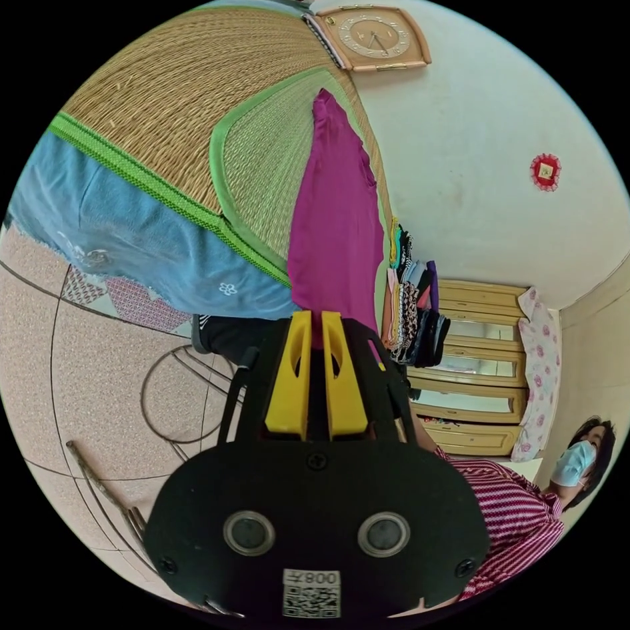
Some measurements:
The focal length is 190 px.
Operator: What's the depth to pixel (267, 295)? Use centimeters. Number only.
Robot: 26.8
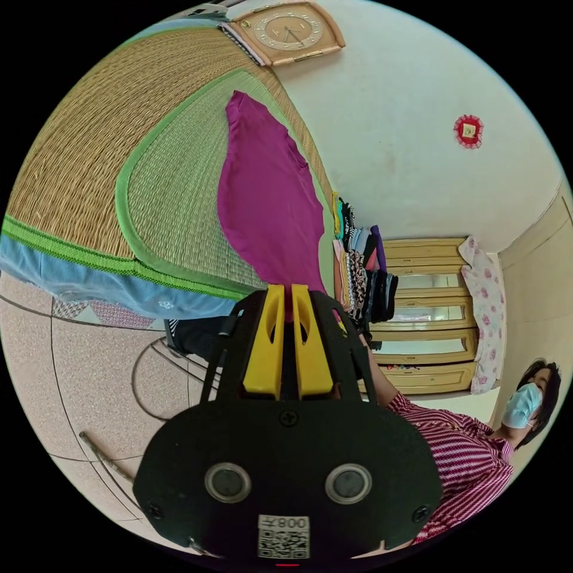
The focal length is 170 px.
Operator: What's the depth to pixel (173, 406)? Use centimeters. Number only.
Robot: 68.2
